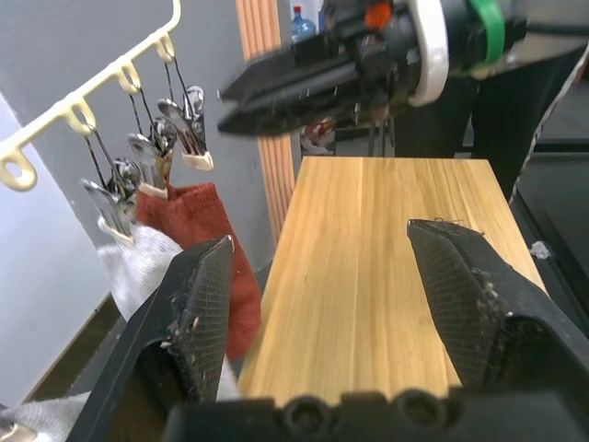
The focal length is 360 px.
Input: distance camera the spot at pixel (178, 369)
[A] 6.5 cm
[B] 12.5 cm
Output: A
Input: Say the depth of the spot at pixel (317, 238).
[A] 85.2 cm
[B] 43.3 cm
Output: B
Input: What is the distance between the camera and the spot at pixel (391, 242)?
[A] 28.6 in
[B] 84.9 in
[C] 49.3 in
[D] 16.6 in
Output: D
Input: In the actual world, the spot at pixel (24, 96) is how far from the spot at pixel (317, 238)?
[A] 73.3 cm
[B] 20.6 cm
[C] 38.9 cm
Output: A
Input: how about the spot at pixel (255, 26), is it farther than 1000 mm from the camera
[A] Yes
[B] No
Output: B
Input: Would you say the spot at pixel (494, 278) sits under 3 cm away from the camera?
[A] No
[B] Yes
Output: A
